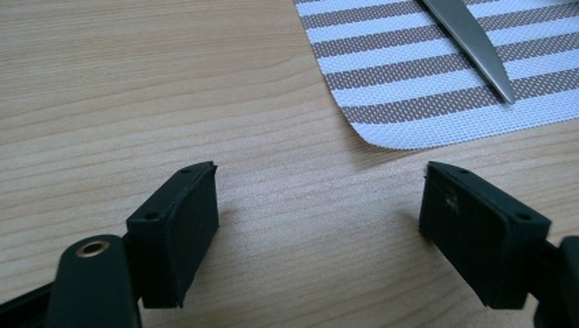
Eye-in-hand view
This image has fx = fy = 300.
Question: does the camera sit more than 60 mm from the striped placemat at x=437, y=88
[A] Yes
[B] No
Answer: A

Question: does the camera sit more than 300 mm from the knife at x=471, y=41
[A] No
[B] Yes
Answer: A

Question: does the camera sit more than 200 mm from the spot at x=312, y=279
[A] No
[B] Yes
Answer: A

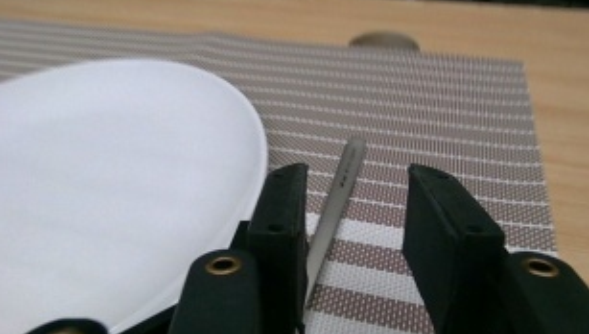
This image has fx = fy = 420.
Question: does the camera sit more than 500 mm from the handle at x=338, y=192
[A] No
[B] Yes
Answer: A

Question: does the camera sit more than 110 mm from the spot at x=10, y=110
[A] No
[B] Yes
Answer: B

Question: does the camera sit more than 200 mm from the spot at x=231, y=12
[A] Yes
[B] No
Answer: A

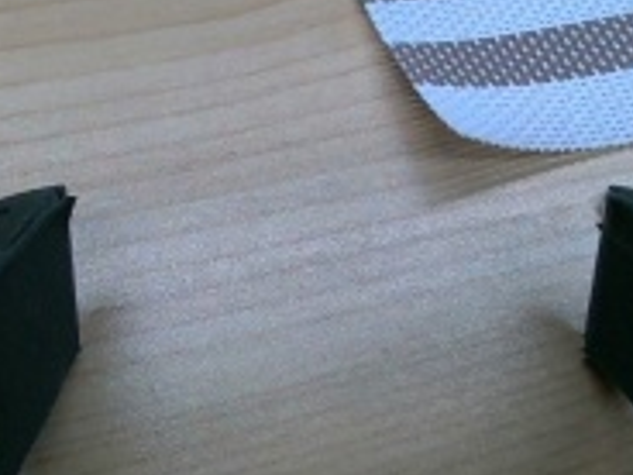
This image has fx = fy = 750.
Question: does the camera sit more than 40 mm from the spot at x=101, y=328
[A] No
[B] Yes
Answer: B

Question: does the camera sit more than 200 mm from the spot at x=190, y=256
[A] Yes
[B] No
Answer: B

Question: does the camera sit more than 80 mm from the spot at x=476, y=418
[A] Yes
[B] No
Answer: A

